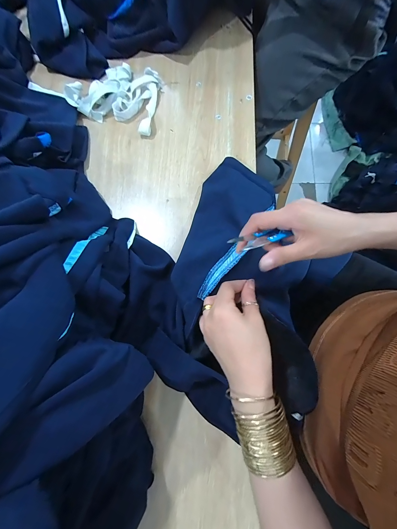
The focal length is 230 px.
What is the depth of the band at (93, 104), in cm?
45.7
